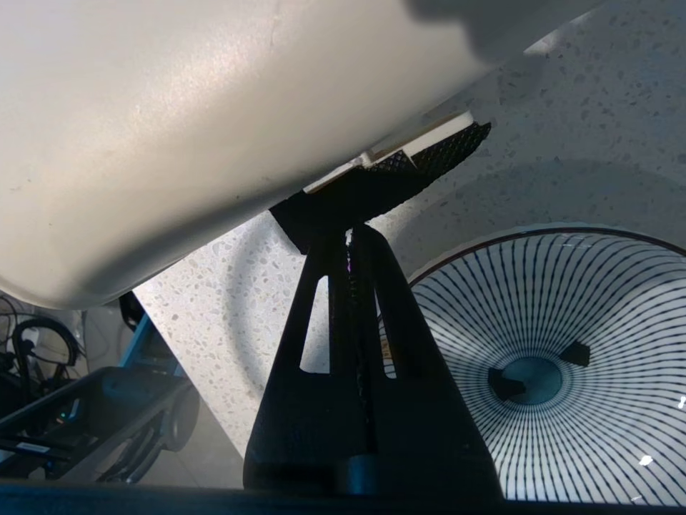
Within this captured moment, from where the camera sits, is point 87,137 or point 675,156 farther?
point 675,156

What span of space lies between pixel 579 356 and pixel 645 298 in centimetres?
4.1

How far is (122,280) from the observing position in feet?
0.258

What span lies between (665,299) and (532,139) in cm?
9.3

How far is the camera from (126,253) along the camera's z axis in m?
0.072

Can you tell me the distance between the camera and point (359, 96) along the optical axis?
6.2cm

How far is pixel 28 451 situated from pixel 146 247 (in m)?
0.638

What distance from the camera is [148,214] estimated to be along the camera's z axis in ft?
0.221

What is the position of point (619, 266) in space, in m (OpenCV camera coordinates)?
(0.120, 0.004, 0.212)

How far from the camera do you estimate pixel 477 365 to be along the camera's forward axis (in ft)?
0.814

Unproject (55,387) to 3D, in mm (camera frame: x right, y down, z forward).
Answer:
(-921, 416, 1398)

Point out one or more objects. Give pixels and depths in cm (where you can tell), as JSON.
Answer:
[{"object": "striped blue-white bowl", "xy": [587, 365], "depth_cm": 24.1}, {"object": "black lever", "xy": [406, 172]}]

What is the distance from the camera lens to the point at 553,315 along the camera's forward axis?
0.756ft

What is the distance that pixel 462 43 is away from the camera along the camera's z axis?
0.198 feet

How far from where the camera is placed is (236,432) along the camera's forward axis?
0.982ft

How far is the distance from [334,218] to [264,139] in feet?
0.171

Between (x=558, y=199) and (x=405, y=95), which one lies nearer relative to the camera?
(x=405, y=95)

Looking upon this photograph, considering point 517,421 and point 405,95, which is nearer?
point 405,95
